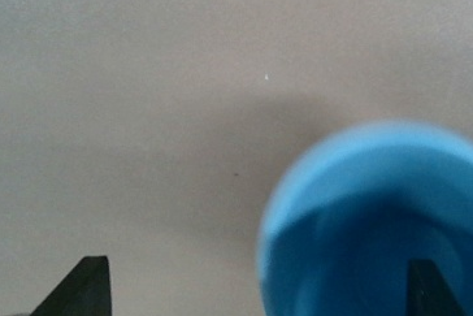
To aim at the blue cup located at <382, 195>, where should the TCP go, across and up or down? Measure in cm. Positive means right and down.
(4.4, -2.4)
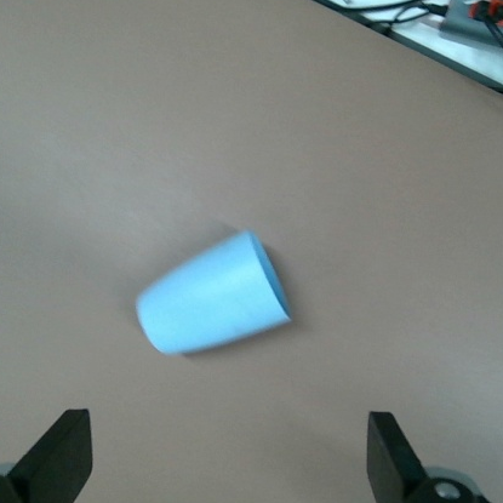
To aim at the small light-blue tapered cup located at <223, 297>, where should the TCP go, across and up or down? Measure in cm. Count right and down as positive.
(-1.7, -1.6)
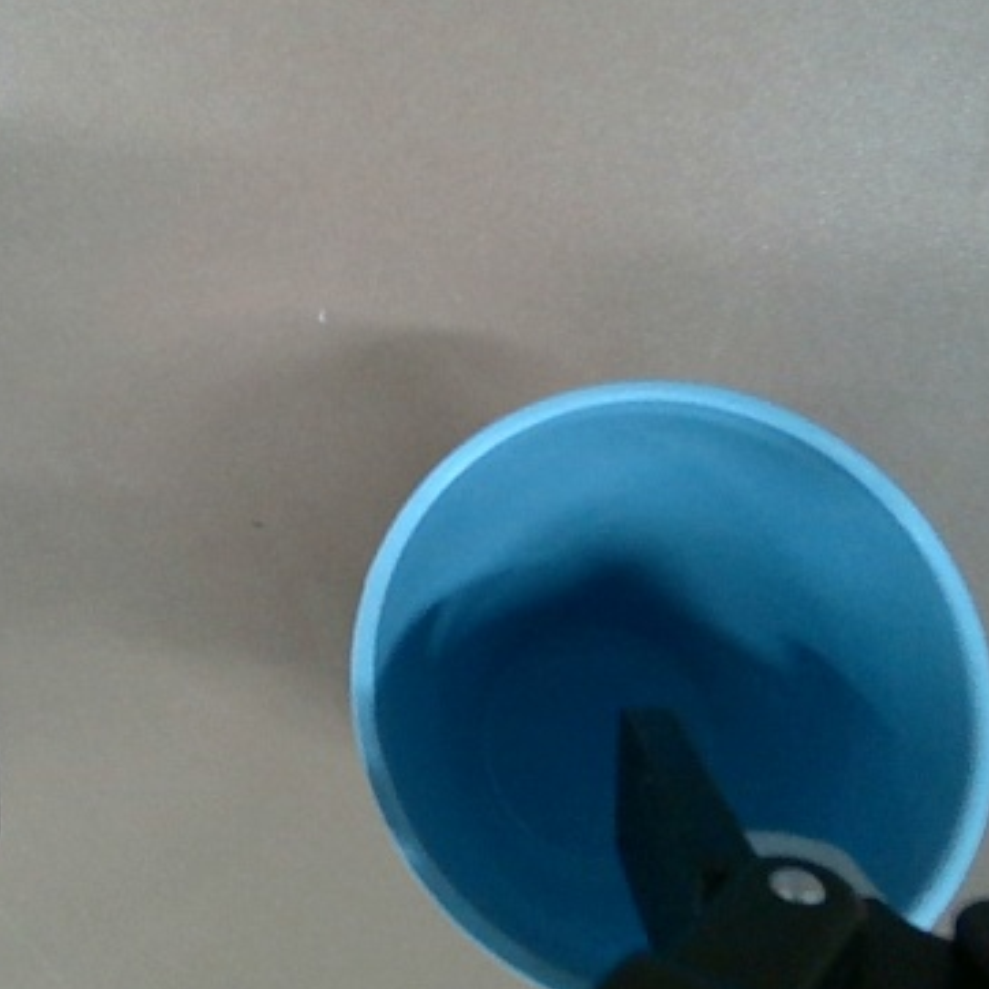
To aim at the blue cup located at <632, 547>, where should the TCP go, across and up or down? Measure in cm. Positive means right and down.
(5.6, -2.9)
